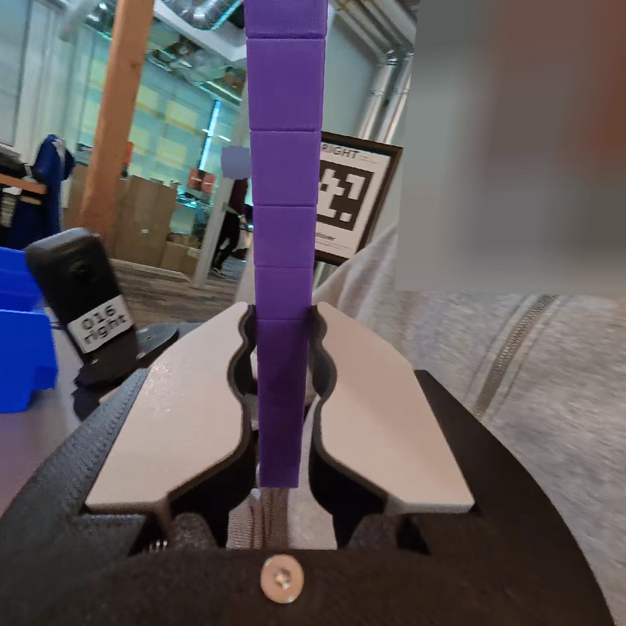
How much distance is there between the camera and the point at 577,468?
0.223 meters

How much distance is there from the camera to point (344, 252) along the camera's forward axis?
862 millimetres

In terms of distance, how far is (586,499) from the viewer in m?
0.214

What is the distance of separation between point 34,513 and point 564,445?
27.0 cm

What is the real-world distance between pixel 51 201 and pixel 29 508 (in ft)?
6.505

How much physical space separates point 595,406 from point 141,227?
4603 mm

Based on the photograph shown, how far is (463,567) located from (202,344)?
7.7 centimetres

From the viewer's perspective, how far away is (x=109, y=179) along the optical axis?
8.096ft

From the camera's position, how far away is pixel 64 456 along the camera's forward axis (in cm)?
6.6

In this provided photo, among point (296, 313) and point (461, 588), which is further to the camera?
point (296, 313)

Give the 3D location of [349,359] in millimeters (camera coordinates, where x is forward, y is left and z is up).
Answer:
(98, -9, -12)

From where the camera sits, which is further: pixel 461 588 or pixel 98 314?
pixel 98 314

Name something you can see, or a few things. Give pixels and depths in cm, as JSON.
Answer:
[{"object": "segmented purple bar", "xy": [284, 161], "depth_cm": 10.3}]

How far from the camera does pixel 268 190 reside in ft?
0.349

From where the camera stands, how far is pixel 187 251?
14.539 ft

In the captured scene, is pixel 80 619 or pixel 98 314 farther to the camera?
pixel 98 314

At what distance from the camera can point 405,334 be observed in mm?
342

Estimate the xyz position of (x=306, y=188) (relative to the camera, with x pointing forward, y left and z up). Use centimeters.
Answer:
(10.7, 0.3, 3.6)
